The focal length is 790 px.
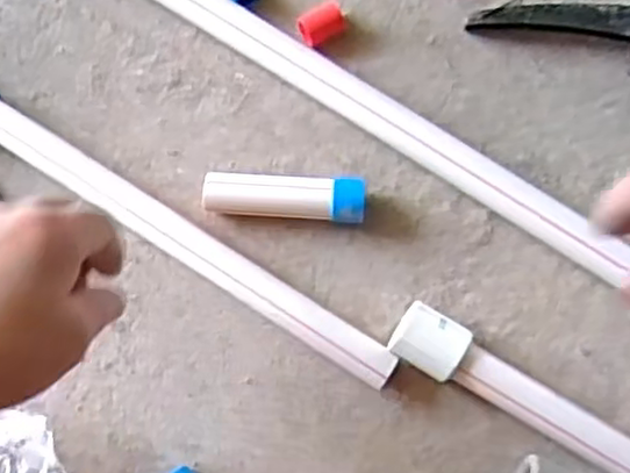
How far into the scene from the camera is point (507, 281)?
1.688ft

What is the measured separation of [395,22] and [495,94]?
81 mm

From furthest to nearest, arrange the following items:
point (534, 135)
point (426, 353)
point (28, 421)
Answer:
1. point (534, 135)
2. point (426, 353)
3. point (28, 421)

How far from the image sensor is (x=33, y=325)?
0.323 metres

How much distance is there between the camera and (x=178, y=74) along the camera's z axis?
1.754 ft

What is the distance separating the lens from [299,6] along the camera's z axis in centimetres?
53.8

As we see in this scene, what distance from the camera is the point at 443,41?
533 millimetres

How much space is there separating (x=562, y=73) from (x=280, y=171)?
19.1cm

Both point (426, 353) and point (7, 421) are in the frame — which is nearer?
point (7, 421)

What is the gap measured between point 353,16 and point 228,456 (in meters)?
0.300

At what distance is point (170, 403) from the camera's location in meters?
0.508

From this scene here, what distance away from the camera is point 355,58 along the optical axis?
20.93 inches

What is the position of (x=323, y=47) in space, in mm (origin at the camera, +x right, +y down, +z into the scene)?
(5, -124, 533)

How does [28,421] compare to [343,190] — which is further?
[343,190]

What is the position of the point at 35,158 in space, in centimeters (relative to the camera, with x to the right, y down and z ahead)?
(-18.2, -5.1, 50.7)

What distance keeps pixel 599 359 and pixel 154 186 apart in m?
0.305

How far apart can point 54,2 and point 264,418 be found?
31.6cm

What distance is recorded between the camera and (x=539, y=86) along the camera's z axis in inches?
20.92

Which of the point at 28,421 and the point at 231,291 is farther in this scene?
the point at 231,291

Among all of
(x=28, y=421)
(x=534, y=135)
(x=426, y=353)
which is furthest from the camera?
(x=534, y=135)

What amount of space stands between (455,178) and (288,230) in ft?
0.364

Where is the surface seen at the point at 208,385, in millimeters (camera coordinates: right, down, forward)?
(-69, 97, 508)

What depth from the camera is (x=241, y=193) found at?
0.499m
